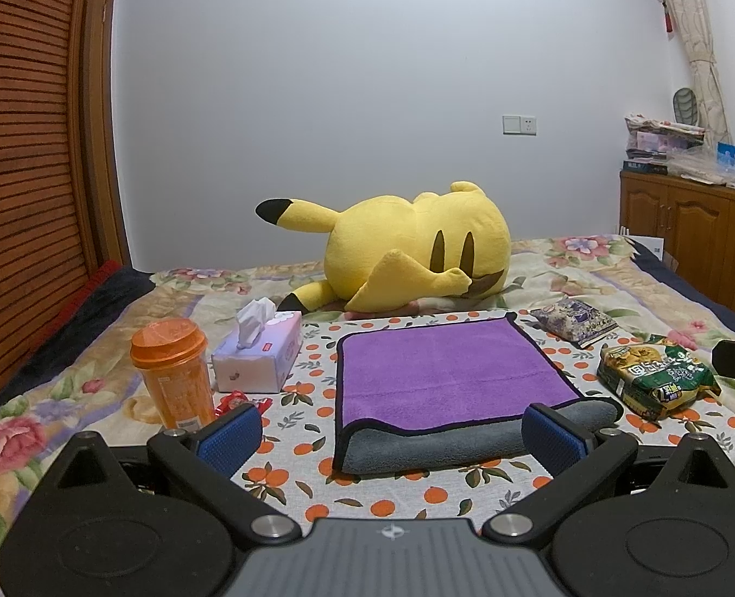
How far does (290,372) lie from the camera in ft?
1.821

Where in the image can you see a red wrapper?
[239,402]

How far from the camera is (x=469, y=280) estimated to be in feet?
2.463

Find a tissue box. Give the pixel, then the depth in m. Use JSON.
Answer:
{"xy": [258, 353], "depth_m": 0.491}

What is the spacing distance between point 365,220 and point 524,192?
1.312 metres

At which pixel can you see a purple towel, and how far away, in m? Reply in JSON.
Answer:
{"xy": [445, 367], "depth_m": 0.529}

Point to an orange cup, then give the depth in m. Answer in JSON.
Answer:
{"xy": [174, 372], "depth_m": 0.345}

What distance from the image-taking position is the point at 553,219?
183.3cm

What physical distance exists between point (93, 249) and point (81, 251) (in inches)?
1.48

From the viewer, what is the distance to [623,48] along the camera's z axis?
4.954ft

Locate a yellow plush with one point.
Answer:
[413, 255]

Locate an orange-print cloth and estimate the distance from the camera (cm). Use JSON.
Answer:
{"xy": [304, 394], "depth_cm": 49.6}

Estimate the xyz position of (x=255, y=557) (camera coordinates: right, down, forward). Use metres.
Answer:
(-0.018, 0.039, 0.051)

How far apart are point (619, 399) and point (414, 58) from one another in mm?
1694

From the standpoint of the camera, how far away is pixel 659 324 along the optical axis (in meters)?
0.620

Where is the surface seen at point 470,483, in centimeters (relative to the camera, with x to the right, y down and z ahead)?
(9.0, 16.6, 32.7)

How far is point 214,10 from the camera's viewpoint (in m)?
1.465

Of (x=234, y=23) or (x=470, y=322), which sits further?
(x=234, y=23)

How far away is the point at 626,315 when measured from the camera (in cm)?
66.3

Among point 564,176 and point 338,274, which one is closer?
point 338,274

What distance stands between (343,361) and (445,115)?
1.495 metres

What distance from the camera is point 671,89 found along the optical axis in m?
1.548

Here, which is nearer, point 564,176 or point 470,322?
point 470,322
